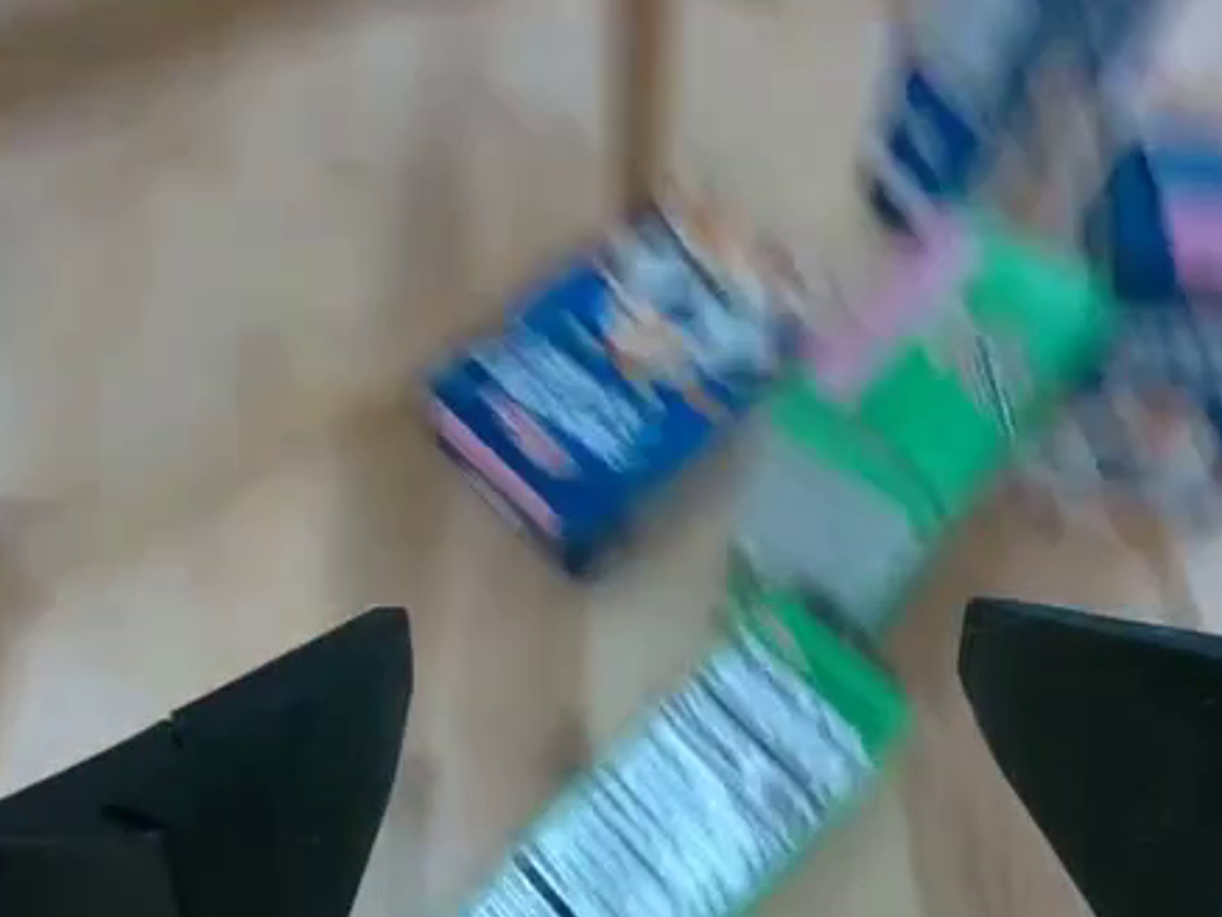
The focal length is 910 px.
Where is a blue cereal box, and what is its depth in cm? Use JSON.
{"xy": [638, 350], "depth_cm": 29.0}
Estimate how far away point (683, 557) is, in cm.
29.8
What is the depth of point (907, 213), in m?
0.341
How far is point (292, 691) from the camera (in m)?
0.082
